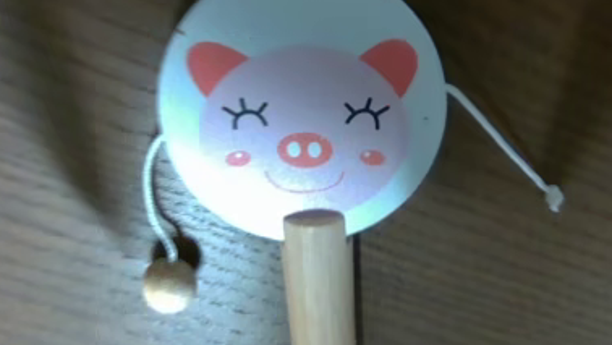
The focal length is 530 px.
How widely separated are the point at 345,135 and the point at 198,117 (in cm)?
2.6

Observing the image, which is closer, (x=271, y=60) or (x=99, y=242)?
(x=271, y=60)

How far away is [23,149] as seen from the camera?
0.105 meters

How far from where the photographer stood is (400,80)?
0.294ft

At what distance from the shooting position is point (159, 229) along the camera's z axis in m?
0.112

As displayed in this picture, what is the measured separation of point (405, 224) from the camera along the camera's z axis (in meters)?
0.115

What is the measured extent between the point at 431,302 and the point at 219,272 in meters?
0.052

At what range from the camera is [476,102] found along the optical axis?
0.102 m

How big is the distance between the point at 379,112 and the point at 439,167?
24 millimetres

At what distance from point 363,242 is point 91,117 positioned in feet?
0.204

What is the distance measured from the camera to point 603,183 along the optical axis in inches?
4.38

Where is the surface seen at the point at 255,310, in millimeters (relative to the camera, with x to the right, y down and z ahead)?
(-12, 34, 126)

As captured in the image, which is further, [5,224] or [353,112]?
[5,224]

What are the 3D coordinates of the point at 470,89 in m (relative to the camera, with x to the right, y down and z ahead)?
(0.031, -0.015, 0.101)

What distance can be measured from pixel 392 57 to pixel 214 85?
0.098 ft

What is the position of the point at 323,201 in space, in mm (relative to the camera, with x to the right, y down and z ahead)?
(3, 6, 99)

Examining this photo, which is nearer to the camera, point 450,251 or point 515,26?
point 515,26

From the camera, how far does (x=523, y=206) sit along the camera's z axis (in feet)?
0.372

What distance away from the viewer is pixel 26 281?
0.121 metres

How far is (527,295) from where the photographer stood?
126mm

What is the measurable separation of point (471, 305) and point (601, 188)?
40mm
